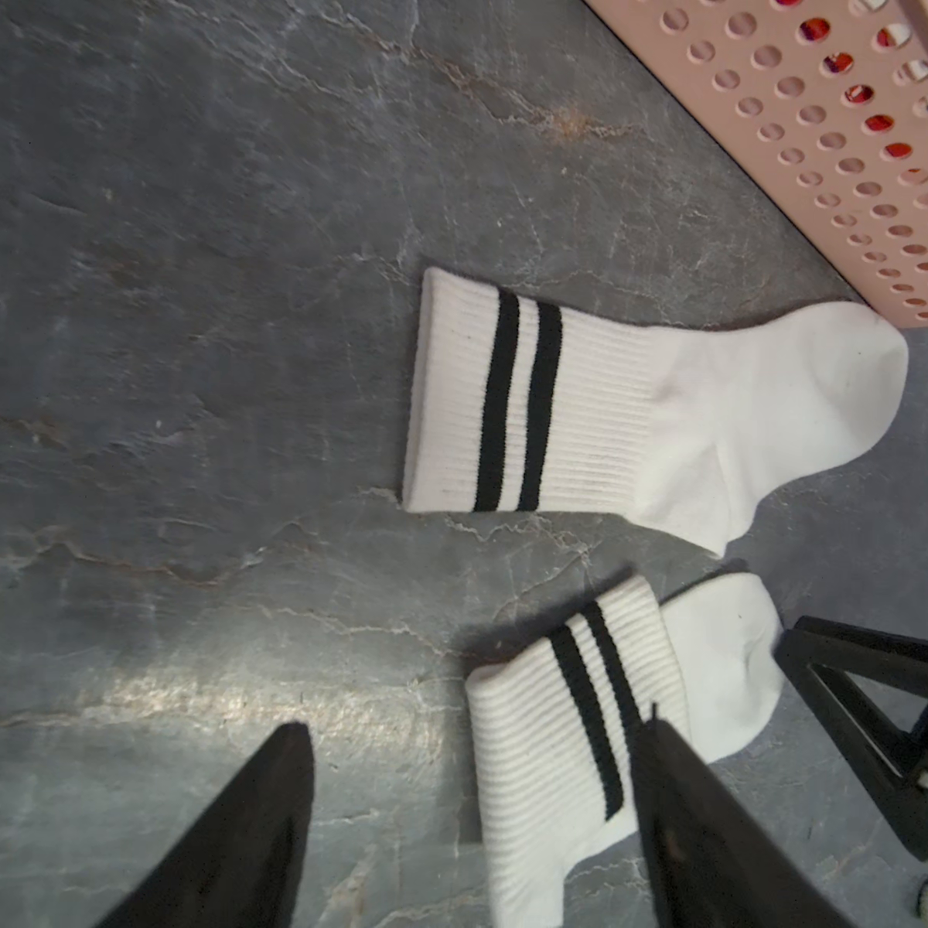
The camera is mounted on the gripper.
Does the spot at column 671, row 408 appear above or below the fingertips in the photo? Above
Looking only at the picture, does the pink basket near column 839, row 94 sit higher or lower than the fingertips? Higher
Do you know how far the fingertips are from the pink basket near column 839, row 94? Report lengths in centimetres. About 22.8 cm
